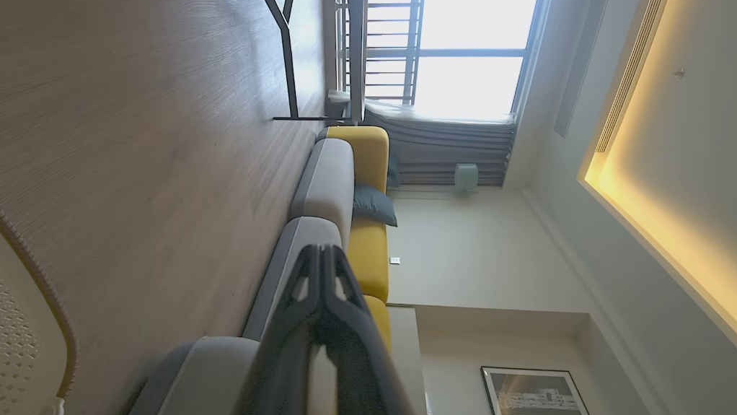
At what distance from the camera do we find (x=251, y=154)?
1394mm

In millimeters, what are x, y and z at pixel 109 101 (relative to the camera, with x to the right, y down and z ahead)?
(-500, -206, 625)

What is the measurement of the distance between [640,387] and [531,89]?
94.69 inches

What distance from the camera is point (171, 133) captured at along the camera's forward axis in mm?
839

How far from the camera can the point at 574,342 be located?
2.703m

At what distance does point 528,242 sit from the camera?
320.9 centimetres

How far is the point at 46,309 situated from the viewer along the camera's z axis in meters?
0.348

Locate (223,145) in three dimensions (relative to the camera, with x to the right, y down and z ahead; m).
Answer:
(-0.488, -0.211, 1.142)

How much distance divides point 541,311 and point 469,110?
2107 millimetres

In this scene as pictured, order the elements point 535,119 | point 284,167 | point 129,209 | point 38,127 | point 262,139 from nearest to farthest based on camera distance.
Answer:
point 38,127 < point 129,209 < point 262,139 < point 284,167 < point 535,119

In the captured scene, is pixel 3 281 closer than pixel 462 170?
Yes

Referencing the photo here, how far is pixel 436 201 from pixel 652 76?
75.62 inches

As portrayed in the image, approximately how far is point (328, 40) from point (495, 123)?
1.780 meters

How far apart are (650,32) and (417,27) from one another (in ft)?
5.851

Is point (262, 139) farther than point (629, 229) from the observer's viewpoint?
No

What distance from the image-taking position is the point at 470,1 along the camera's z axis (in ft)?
10.654

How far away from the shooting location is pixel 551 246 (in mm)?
3194

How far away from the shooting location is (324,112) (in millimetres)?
3282

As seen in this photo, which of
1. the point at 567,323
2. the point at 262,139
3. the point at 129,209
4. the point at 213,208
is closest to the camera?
the point at 129,209

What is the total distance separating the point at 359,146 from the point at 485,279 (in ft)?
4.742

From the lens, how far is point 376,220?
283.6cm

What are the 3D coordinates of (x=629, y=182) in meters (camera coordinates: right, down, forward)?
(1.739, -0.166, 2.507)

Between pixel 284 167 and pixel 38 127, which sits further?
pixel 284 167
